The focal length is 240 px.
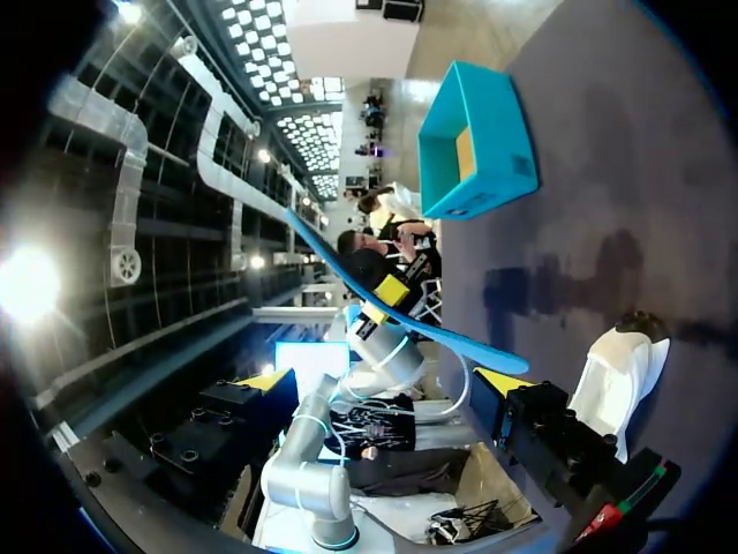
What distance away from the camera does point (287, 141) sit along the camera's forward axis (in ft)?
22.336

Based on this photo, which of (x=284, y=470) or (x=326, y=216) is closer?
(x=284, y=470)

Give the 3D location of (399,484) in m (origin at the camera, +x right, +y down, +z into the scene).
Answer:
(0.175, 2.486, 2.252)

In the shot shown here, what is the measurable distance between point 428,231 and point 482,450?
82.72 inches

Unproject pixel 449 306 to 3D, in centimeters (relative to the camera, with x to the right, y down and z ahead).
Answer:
(23.9, 8.5, 88.7)

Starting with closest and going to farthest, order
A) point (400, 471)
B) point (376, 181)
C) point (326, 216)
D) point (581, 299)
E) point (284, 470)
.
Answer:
point (581, 299) → point (284, 470) → point (400, 471) → point (376, 181) → point (326, 216)

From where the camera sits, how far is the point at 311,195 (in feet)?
25.640

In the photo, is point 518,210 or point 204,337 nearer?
point 518,210

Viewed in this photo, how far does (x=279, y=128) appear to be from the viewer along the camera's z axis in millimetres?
6370

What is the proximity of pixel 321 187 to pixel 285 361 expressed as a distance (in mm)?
7154

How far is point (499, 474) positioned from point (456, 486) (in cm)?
118.0

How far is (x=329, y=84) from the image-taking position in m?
5.027

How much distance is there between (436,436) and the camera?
4.826 ft

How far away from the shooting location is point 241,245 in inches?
247.74

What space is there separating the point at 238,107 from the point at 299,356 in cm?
704.9

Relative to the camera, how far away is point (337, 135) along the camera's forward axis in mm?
6688

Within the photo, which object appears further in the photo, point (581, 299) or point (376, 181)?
point (376, 181)

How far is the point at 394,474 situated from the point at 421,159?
10.216 ft

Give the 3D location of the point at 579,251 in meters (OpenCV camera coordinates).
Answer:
(0.301, -0.051, 0.286)

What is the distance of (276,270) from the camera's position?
755.4 cm

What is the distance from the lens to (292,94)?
5.176 meters

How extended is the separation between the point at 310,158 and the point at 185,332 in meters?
6.619

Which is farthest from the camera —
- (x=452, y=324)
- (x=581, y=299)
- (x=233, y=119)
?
(x=233, y=119)
